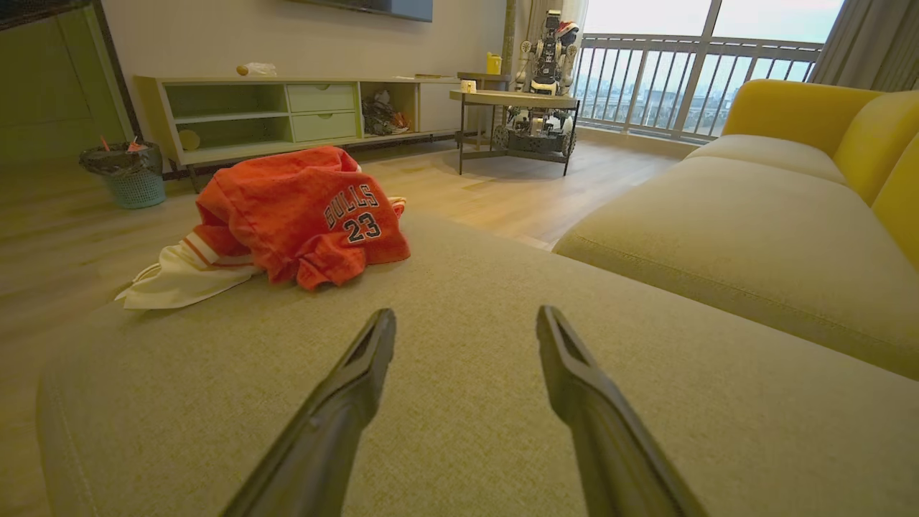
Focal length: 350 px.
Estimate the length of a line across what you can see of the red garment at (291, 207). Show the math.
Actual size ≈ 14.2 cm
Edges: (282, 154), (305, 287)
Size in pixels = √((305 - 282)² + (287 - 154)²) = 135 px
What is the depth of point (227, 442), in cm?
21.7
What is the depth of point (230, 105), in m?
1.829
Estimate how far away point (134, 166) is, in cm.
141.9
